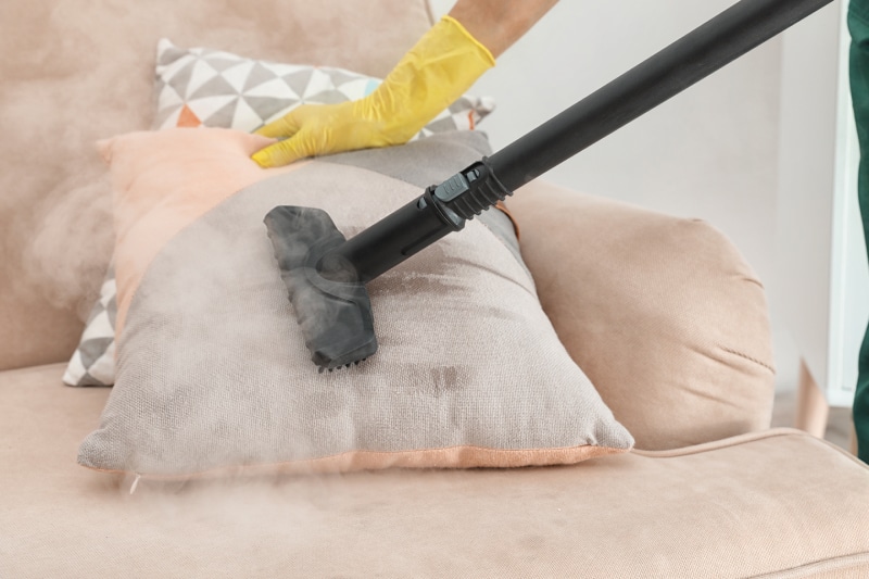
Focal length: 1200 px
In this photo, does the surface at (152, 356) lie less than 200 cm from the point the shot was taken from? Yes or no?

yes

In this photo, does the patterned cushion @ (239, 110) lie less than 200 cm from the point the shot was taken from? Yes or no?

yes

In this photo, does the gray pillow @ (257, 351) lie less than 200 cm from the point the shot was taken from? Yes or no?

yes

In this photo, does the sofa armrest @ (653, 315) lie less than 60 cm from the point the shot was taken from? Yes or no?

no

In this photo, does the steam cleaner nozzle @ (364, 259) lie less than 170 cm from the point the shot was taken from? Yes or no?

yes

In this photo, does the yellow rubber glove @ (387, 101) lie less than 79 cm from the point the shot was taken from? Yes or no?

no

